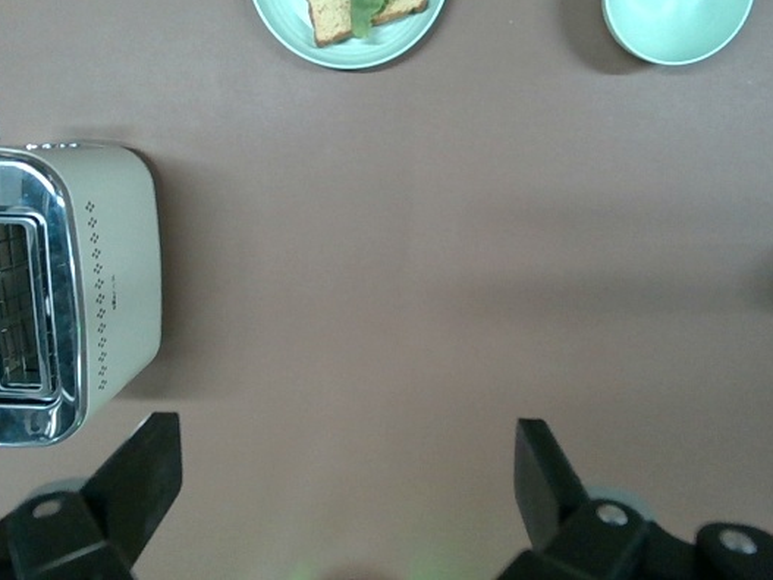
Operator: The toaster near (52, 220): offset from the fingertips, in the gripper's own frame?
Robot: 24.9 cm left, 4.8 cm up, 28.0 cm forward
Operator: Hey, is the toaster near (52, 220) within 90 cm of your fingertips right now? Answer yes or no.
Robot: yes
